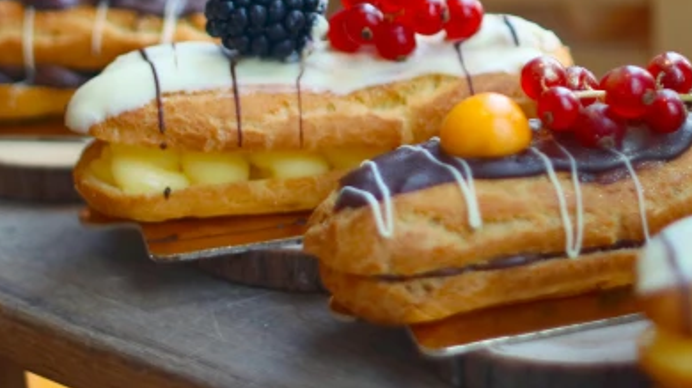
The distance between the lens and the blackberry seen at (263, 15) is 71 centimetres.
